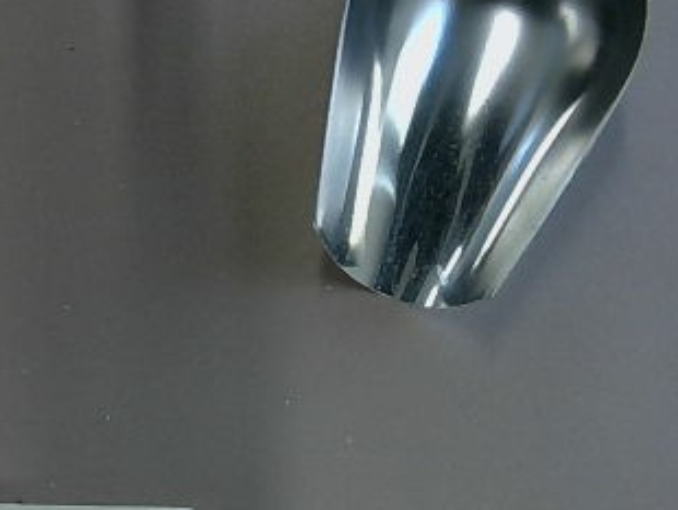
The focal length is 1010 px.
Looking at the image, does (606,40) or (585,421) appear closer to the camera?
(606,40)

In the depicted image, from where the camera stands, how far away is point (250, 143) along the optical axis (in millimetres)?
378

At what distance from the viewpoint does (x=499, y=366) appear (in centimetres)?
36.5

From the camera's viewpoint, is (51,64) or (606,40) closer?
(606,40)

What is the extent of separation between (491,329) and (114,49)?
17.4cm

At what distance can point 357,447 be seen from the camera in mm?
364

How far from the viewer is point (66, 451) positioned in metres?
0.37

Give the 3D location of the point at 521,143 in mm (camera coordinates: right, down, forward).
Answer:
(61, -37, 346)

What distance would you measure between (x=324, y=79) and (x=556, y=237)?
10.2 centimetres

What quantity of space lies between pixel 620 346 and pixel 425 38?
129 mm

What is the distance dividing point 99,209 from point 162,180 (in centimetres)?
2.6

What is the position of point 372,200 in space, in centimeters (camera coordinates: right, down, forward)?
(1.2, -1.9, 35.3)

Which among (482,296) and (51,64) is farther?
(51,64)

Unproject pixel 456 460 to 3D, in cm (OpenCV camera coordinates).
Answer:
(4.2, 7.4, 36.2)

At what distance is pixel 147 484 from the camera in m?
0.37

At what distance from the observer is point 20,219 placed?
0.38 metres

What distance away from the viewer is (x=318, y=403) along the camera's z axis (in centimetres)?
36.7

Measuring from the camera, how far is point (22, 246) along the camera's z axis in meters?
0.38

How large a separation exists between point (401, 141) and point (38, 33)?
0.15 metres

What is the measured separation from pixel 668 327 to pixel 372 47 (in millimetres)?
144

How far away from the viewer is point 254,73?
0.38 m
